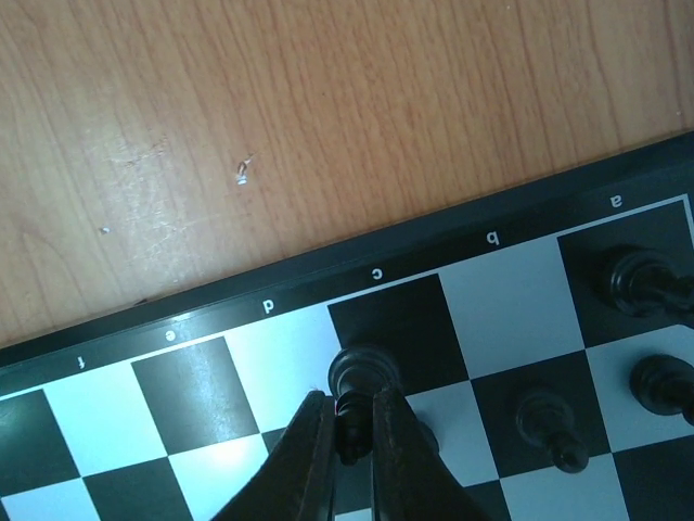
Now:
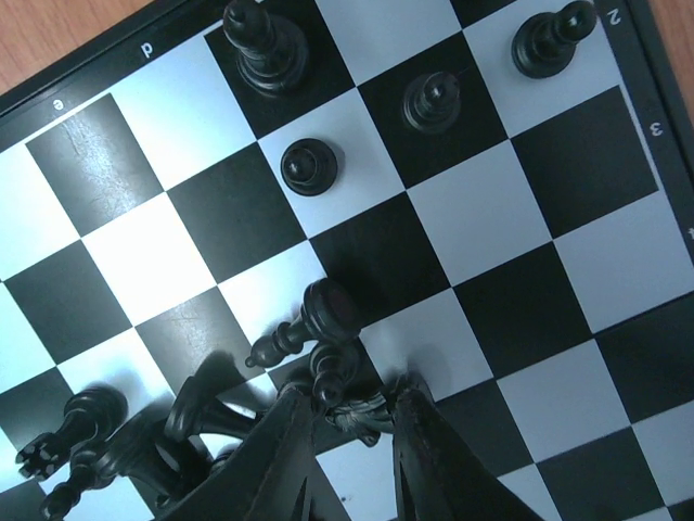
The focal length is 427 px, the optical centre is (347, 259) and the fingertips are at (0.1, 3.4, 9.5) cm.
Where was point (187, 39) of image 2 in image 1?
[310, 305]
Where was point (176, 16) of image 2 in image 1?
[303, 282]
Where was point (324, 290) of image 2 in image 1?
out of view
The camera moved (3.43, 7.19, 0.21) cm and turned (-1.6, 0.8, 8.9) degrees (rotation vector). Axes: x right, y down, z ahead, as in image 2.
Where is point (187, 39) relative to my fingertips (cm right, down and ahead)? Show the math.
Match in image 1: (310, 305)
Lens distortion: small
Corrected for the turn = (310, 305) rotated by (1.6, -0.8, -8.9) degrees = (311, 299)
Shift in y = 299 − 39 = 260 px
Pixels from centre = 299 − 259 = 40 px
Depth = (focal length × move down − pixels from centre × move ahead) / shift = (427 × 7.19 − 40 × 0.21) / 260 = (3070.13 − 8.4) / 260 = 3061.73 / 260 = 11.8 cm
Right of the camera = (x − centre x) × depth / focal length = (187 − 347) × 11.8 / 427 = -4.4 cm
Down from the camera = (y − centre y) × depth / focal length = (39 − 259) × 11.8 / 427 = -6.1 cm
From the fingertips = (right, down, depth) − fingertips = (-4.4, -6.1, 11.8) − (0.1, 3.4, 9.5) = (-4.5, -9.5, 2.3) cm
Between the fingers? no
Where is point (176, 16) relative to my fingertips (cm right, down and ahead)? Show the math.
Match in image 1: (303, 282)
Lens distortion: small
Corrected for the turn = (303, 282) rotated by (1.6, -0.8, -8.9) degrees = (300, 277)
Shift in y = 277 − 16 = 261 px
Pixels from centre = 277 − 259 = 18 px
Depth = (focal length × move down − pixels from centre × move ahead) / shift = (427 × 7.19 − 18 × 0.21) / 261 = (3070.13 − 3.78) / 261 = 3066.35 / 261 = 11.7 cm
Right of the camera = (x − centre x) × depth / focal length = (176 − 347) × 11.7 / 427 = -4.7 cm
Down from the camera = (y − centre y) × depth / focal length = (16 − 259) × 11.7 / 427 = -6.7 cm
From the fingertips = (right, down, depth) − fingertips = (-4.7, -6.7, 11.7) − (0.1, 3.4, 9.5) = (-4.8, -10.1, 2.2) cm
Between the fingers? no
